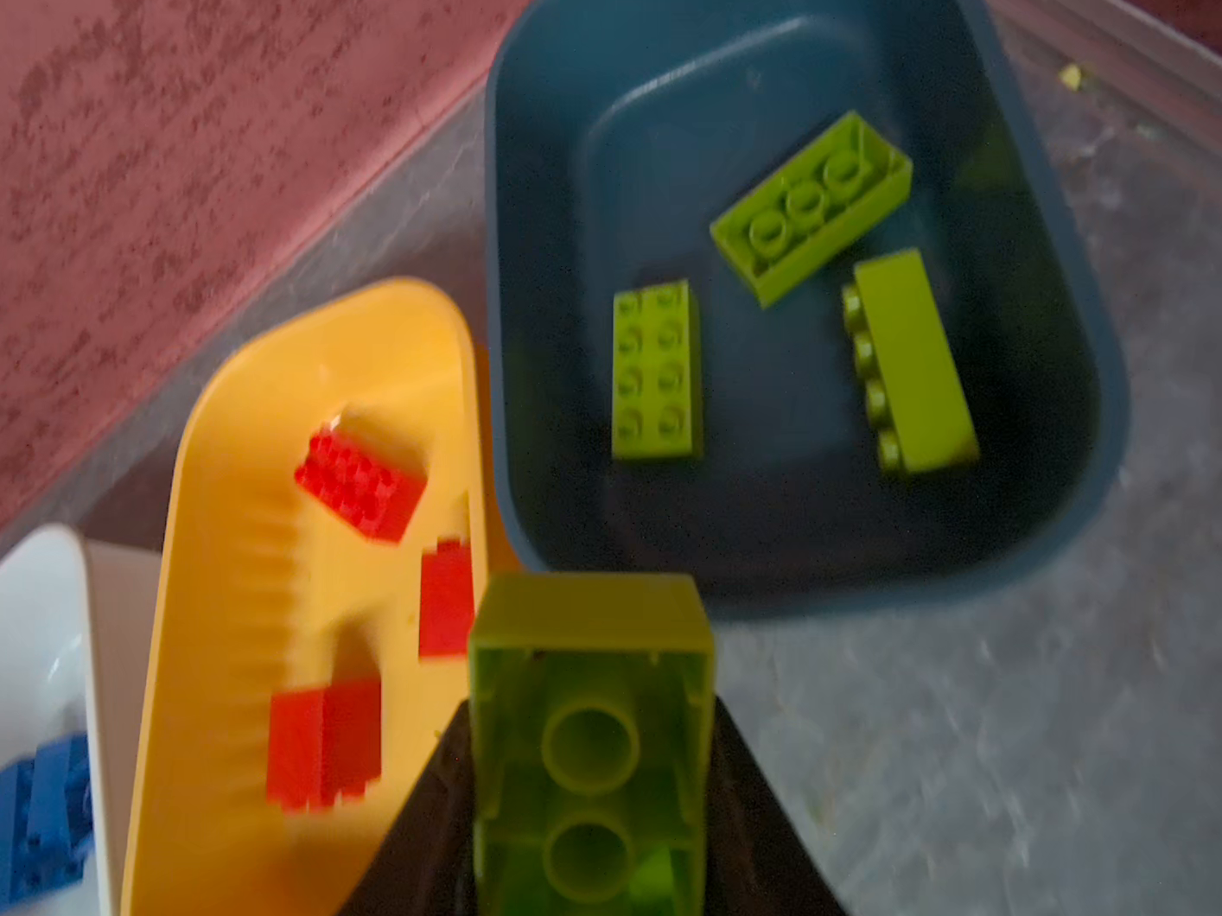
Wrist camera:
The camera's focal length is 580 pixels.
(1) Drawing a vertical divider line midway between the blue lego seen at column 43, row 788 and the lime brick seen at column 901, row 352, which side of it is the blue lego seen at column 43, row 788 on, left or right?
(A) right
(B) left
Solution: (B) left
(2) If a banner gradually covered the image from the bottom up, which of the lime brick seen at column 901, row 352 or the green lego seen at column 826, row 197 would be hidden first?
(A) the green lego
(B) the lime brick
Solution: (B) the lime brick
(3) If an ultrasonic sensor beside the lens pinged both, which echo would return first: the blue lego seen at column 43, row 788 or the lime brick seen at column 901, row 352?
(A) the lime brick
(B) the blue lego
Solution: (A) the lime brick
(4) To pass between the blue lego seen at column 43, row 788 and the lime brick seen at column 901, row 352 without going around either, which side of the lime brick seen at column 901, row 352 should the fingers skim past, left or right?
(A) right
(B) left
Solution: (B) left
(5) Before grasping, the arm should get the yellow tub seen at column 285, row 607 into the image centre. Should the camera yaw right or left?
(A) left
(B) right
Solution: (A) left
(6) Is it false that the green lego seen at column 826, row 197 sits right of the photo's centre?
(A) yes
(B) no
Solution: (B) no
